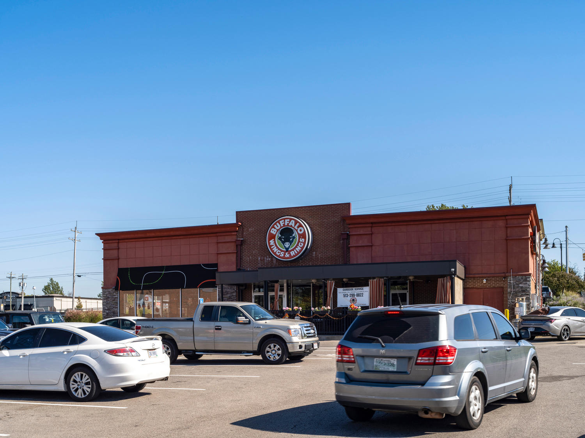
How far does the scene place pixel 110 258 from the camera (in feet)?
127

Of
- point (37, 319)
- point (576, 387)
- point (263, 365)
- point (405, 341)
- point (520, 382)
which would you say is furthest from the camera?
point (37, 319)

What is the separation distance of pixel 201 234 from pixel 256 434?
94.8ft

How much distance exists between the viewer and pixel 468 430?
311 inches

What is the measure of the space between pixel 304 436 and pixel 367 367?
1.23m

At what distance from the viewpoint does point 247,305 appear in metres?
17.8

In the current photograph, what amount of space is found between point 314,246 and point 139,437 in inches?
1032

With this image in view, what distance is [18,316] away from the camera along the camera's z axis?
2169cm

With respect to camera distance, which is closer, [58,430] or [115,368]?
[58,430]

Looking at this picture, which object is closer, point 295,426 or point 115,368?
point 295,426

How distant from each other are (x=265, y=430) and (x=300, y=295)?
84.1ft

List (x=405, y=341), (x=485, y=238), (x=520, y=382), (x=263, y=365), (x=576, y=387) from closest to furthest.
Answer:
(x=405, y=341)
(x=520, y=382)
(x=576, y=387)
(x=263, y=365)
(x=485, y=238)

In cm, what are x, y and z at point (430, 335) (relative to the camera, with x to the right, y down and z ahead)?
(180, 152, 778)

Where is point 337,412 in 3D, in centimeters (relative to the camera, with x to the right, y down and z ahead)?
(71, 304, 933)

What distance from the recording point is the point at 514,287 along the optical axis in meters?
29.6

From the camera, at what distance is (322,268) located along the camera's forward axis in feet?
97.9

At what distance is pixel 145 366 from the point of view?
11.2 meters

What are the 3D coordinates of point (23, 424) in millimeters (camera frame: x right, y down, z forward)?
(-4059, 3110, 8984)

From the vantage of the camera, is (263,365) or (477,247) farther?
(477,247)

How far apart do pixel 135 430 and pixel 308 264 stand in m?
25.6

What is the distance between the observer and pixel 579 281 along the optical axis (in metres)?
68.8

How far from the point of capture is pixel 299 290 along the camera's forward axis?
3388 cm

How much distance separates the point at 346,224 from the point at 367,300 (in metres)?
6.19
